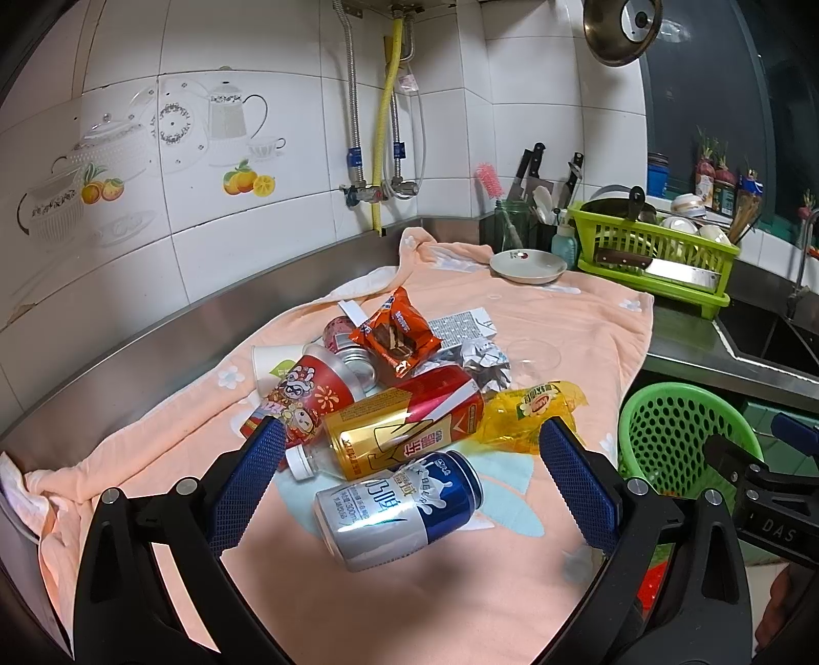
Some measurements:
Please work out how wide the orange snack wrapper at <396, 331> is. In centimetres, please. I'd put it at 7.4 centimetres.
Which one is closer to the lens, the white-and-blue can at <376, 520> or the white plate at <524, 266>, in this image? The white-and-blue can is closer to the camera.
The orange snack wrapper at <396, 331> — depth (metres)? About 0.331 metres.
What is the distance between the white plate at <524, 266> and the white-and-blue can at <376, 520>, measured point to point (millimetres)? Somewhere around 681 millimetres.
